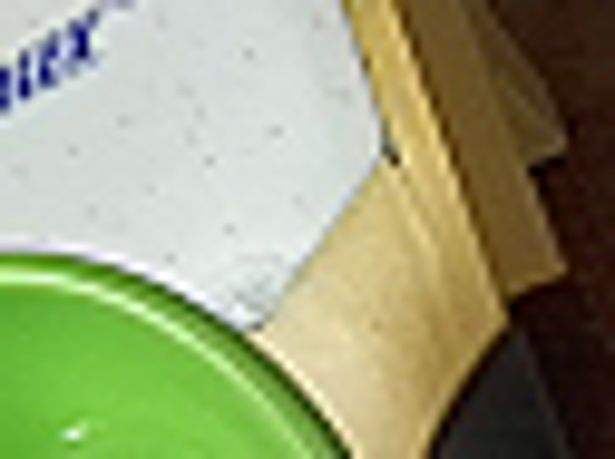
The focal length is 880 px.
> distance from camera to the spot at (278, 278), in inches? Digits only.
11.3
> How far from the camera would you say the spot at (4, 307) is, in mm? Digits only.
150
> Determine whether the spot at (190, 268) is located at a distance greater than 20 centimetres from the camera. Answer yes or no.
yes
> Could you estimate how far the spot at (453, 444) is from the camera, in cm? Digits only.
26.8
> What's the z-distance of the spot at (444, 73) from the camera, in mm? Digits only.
271
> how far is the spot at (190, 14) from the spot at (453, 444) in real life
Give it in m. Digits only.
0.163
